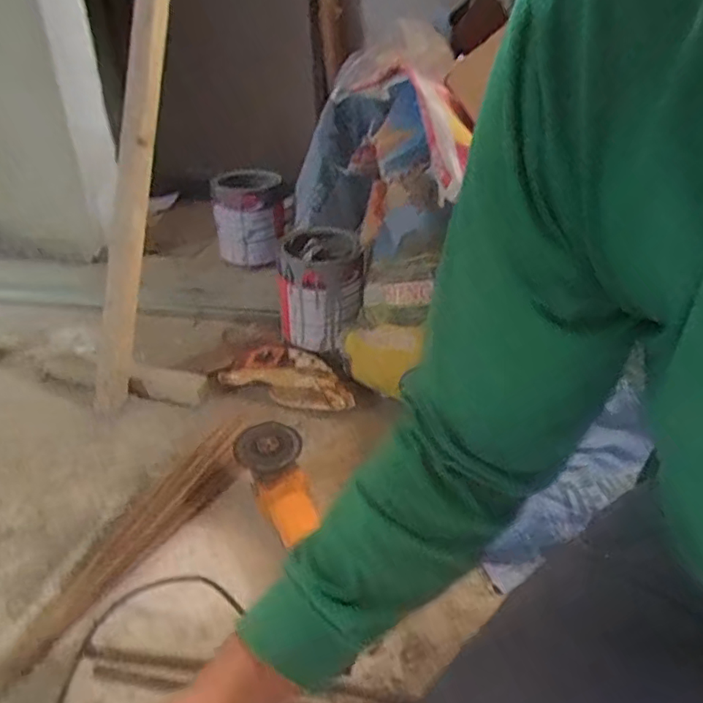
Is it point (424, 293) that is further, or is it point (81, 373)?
point (81, 373)

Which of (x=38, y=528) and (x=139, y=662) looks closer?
(x=139, y=662)

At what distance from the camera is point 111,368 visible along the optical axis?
3.240ft

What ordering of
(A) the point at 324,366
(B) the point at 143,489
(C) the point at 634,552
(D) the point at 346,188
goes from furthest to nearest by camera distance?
(D) the point at 346,188, (A) the point at 324,366, (B) the point at 143,489, (C) the point at 634,552

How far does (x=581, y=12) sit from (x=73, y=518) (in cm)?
78.3

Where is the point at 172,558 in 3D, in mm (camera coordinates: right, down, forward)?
(-225, 260, 734)

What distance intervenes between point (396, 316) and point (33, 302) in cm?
75.6

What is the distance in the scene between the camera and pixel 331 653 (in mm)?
371

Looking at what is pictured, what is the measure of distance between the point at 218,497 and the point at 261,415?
0.617 feet

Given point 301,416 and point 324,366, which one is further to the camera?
point 324,366

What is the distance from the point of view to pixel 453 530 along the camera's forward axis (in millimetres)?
381

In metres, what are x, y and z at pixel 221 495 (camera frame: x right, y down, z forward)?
(-0.181, 0.200, 0.810)

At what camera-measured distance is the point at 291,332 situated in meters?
1.118

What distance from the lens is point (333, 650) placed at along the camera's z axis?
1.218ft

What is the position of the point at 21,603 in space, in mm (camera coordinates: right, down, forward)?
(-378, 289, 669)

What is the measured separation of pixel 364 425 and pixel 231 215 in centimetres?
66.5

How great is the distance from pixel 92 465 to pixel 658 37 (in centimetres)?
85.8

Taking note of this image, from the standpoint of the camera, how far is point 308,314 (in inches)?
42.13

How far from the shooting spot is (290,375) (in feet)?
3.300

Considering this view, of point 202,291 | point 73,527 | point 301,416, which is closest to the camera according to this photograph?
point 73,527

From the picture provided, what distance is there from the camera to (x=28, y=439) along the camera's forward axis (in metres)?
0.895

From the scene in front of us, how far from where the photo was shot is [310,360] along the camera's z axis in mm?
1055

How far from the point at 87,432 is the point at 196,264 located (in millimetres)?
576
